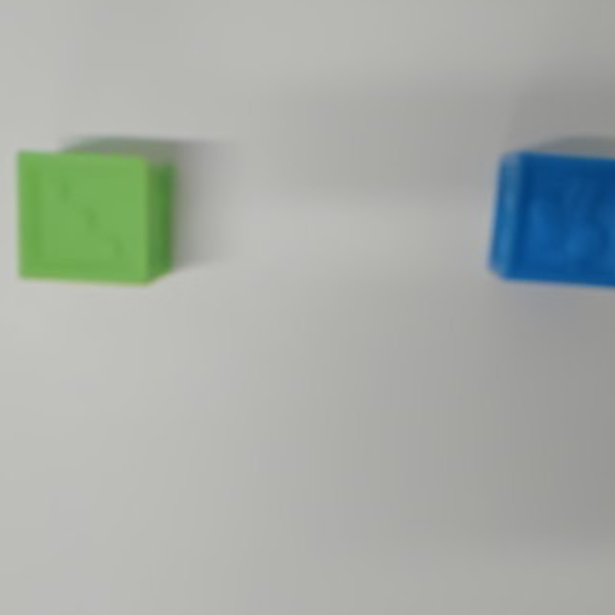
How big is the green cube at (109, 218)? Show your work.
Actual size ≈ 6.7 cm
Edge pixels: (21, 216), (171, 220)
Size in pixels = √((171 - 21)² + (220 - 216)²) = 150 px
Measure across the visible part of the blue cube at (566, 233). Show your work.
Actual size ≈ 5.2 cm
Edge pixels: (563, 281), (573, 158)
Size in pixels = √((573 - 563)² + (281 - 158)²) = 123 px
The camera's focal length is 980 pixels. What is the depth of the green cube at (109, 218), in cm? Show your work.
Distance from the camera = focal length · actual size / size in pixels = 980 · 6.7 / 150 = 43.8 cm
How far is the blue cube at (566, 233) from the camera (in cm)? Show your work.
Distance from the camera = focal length · actual size / size in pixels = 980 · 5.2 / 123 = 41.4 cm
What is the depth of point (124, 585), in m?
0.50
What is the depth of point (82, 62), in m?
0.46
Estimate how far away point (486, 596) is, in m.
0.50
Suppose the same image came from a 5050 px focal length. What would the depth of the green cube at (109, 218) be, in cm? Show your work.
Distance from the camera = focal length · actual size / size in pixels = 5050 · 6.7 / 150 = 225.6 cm
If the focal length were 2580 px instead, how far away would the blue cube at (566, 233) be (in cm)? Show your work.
Distance from the camera = focal length · actual size / size in pixels = 2580 · 5.2 / 123 = 109.1 cm
